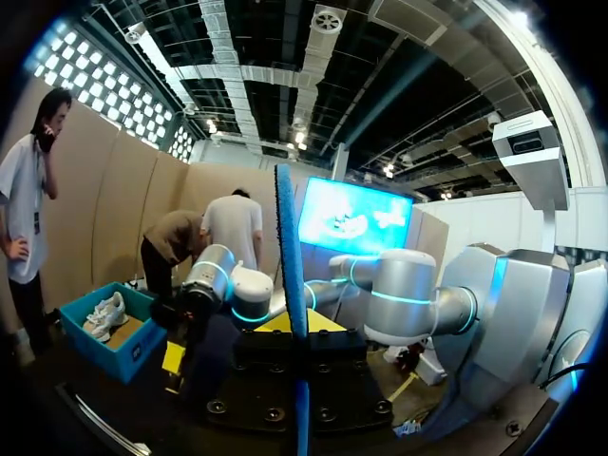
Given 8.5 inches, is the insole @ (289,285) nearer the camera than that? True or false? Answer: True.
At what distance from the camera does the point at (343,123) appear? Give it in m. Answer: 5.666
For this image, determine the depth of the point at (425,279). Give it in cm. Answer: 29.8
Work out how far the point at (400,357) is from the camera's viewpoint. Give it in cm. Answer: 181.5
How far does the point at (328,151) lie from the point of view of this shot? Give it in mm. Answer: 7405
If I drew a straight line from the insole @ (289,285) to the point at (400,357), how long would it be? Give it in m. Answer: 2.528
